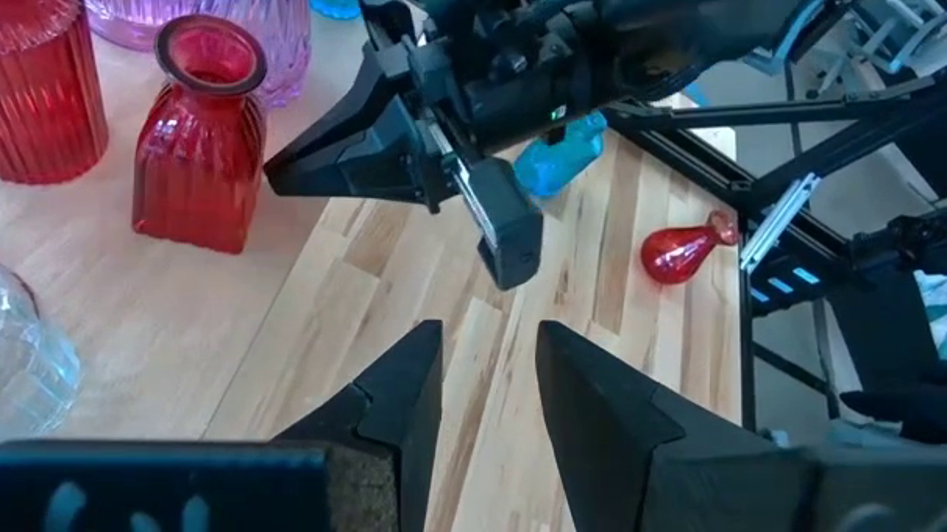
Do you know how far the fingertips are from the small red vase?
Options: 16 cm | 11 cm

16 cm

